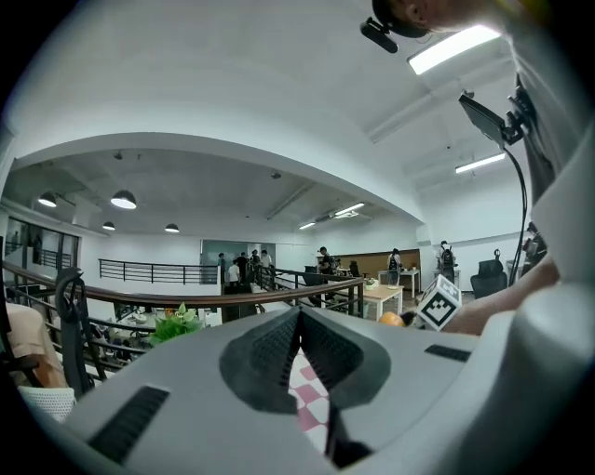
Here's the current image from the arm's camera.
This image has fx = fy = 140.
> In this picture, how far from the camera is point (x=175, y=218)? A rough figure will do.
Its depth is about 4.6 m.
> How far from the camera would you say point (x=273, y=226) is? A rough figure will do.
Depth: 6.5 m.
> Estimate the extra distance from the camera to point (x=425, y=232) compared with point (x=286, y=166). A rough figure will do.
Looks like 2.0 m.
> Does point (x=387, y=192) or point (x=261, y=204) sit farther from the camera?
I think point (x=261, y=204).
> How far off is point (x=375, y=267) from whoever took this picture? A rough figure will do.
Somewhere near 4.7 m.
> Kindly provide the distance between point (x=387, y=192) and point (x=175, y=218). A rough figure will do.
Just about 7.0 m.
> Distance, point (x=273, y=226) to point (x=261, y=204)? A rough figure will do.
About 1.4 m, straight-line.
